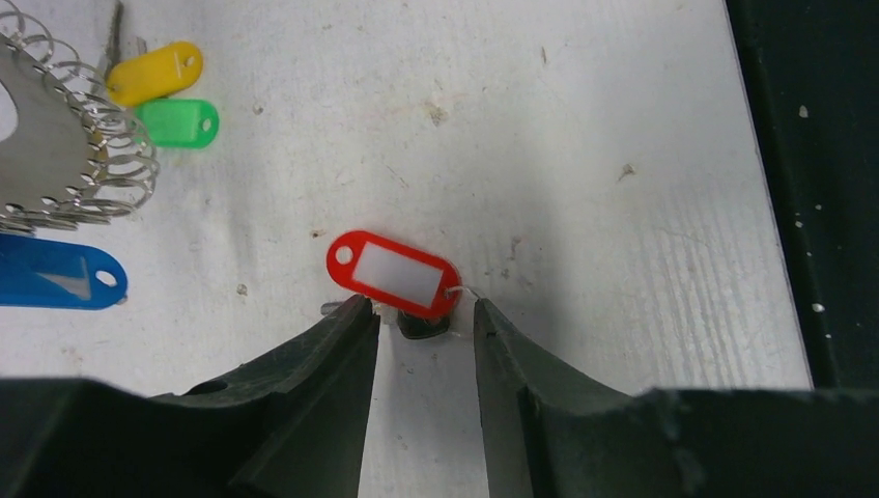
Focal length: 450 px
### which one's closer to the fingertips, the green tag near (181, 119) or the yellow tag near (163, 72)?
green tag

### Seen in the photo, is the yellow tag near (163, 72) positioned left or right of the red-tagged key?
left

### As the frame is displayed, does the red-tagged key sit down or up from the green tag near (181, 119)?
down

